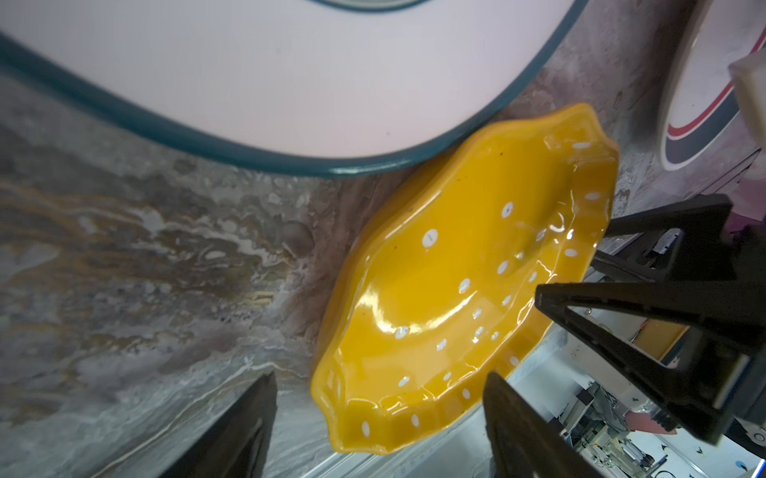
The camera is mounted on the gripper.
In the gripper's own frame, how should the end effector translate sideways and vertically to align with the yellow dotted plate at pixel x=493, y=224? 5.6 cm right; 3.2 cm up.
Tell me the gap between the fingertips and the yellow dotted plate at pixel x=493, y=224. 8.8 cm.
